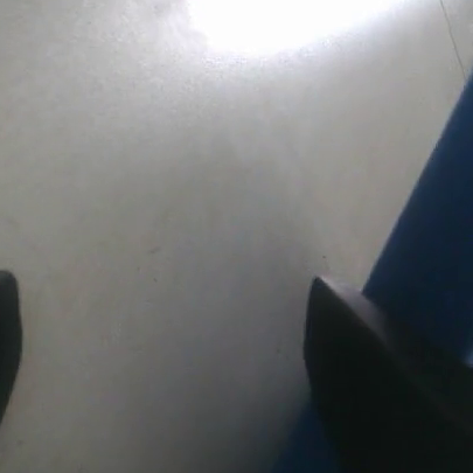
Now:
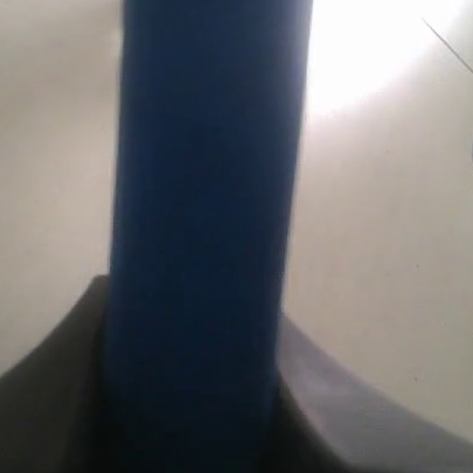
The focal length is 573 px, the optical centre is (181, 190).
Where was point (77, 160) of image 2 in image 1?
out of view
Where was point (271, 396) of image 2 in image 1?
on the gripper
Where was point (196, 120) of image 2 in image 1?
moved
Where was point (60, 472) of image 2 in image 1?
on the gripper
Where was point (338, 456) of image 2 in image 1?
on the gripper
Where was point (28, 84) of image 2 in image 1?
out of view
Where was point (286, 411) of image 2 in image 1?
on the gripper
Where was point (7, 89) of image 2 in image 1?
out of view
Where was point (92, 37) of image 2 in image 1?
out of view
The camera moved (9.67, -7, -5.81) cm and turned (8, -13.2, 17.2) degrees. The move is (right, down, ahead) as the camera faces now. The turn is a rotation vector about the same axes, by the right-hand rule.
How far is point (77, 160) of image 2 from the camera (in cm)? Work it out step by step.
Match in image 1: out of view, so can't triangulate
Depth by eye ≈ 32.1 cm
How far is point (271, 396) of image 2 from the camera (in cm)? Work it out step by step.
Match in image 1: it moves with the camera, so can't triangulate
Depth by eye ≈ 7.6 cm
